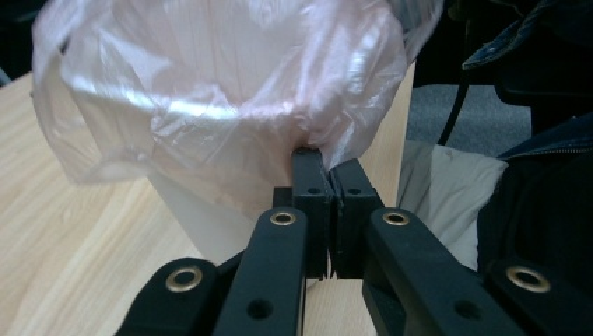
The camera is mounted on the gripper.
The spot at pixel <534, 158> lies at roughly thirty-five centimetres from the camera.
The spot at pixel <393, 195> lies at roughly twenty-six centimetres from the camera.
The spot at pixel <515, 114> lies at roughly one hundred thirty-one centimetres from the camera.
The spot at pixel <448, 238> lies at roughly thirty-one centimetres from the camera.
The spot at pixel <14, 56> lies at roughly one hundred seventy-one centimetres from the camera.
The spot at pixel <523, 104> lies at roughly thirty-eight centimetres from the camera.
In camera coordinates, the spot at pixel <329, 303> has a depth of twenty centimetres.
